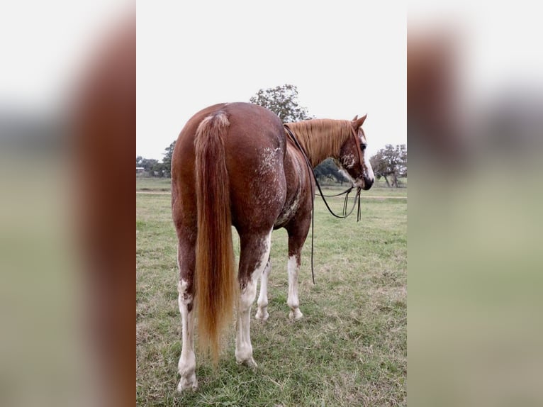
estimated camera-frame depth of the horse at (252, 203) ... 180.8cm
